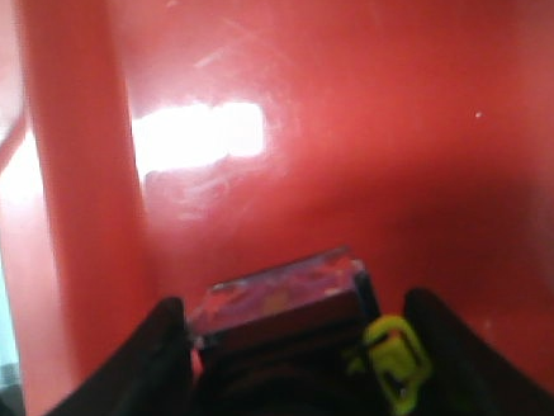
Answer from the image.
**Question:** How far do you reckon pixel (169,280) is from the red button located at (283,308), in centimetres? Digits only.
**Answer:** 7.2

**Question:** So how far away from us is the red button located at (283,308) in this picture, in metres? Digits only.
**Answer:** 0.102

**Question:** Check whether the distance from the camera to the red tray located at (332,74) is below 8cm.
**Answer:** no

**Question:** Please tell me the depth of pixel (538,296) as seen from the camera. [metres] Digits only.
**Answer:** 0.167

